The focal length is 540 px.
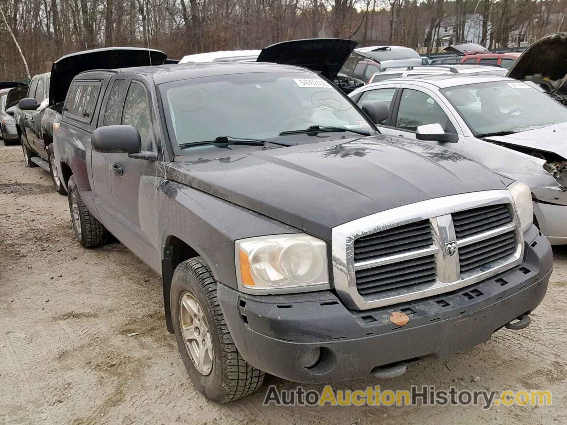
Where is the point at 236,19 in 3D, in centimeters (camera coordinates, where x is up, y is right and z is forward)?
(1104, -266, 3091)

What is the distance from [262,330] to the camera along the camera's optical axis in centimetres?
241

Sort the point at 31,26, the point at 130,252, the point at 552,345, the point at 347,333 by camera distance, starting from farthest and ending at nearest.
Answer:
the point at 31,26 → the point at 130,252 → the point at 552,345 → the point at 347,333

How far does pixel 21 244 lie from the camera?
6.26m

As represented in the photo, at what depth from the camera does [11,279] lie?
5.18m

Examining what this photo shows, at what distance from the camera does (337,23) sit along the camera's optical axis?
33.8m

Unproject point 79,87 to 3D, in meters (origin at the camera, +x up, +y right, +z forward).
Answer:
(1.35, -2.20, 5.82)

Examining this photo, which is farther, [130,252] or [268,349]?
[130,252]

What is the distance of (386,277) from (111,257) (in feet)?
12.9

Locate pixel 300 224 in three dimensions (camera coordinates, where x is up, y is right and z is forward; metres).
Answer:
(-0.06, 0.08, 2.50)

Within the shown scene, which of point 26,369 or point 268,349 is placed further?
point 26,369

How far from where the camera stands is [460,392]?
10.1 ft

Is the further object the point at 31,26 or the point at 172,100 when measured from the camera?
the point at 31,26

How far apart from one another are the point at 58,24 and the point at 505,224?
32.4 m

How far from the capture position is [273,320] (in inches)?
93.4

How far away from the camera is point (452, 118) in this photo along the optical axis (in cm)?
568

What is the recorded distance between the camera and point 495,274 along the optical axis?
2.79 m

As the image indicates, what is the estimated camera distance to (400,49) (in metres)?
17.8

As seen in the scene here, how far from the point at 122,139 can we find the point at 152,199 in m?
0.42

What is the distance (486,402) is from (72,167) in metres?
4.36

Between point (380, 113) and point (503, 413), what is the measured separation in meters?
2.63

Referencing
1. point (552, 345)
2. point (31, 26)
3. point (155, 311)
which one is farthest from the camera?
point (31, 26)

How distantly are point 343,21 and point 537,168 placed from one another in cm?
3152
